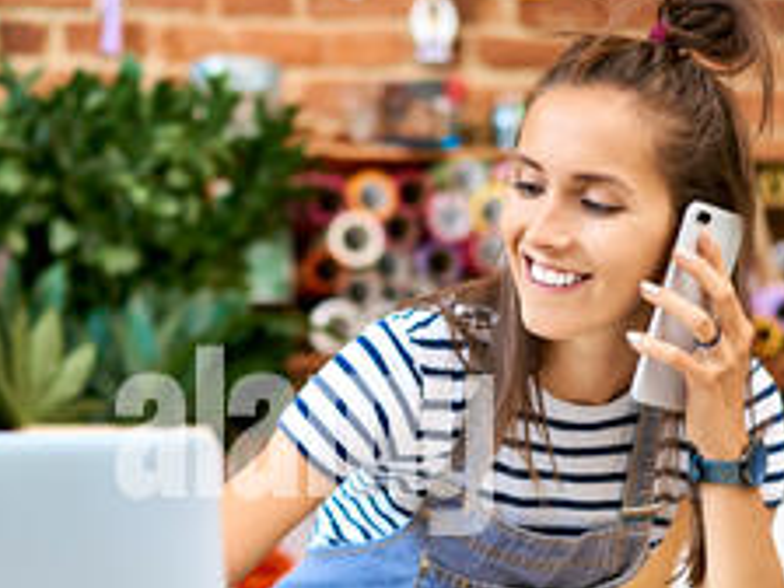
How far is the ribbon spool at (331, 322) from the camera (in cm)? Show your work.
Edges: (332, 297), (332, 354)
True size ≈ 9.9 cm
Size in the image = 354 - 297 = 57 px
Focal length ≈ 1840 px
Distance = focal length · true size / size in the image = 1840 · 9.9 / 57 = 319.6 cm
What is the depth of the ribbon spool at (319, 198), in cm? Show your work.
Edges: (319, 170), (319, 228)
True size ≈ 10.3 cm
Size in the image = 228 - 170 = 58 px
Distance = focal length · true size / size in the image = 1840 · 10.3 / 58 = 326.8 cm
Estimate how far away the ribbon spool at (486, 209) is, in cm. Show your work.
Edges: (492, 176), (483, 233)
True size ≈ 10.3 cm
Size in the image = √((492 - 483)² + (233 - 176)²) = 58 px
Distance = focal length · true size / size in the image = 1840 · 10.3 / 58 = 326.8 cm
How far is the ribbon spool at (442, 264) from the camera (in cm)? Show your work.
Edges: (413, 264), (464, 264)
True size ≈ 9.2 cm
Size in the image = 464 - 413 = 51 px
Distance = focal length · true size / size in the image = 1840 · 9.2 / 51 = 331.9 cm
